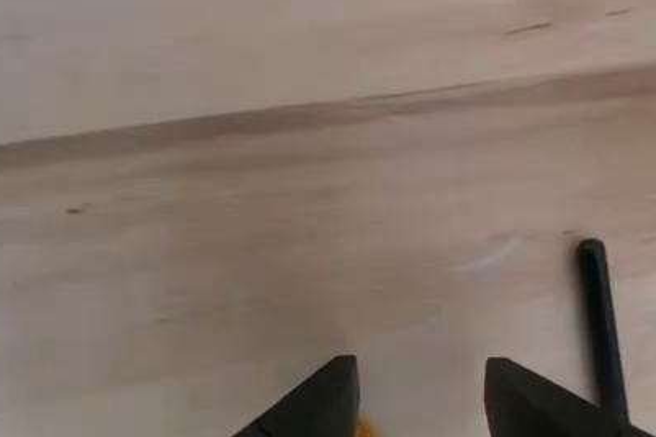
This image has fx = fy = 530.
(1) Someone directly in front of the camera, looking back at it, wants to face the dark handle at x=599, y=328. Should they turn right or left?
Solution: left
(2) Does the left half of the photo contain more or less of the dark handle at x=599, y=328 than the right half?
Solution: less
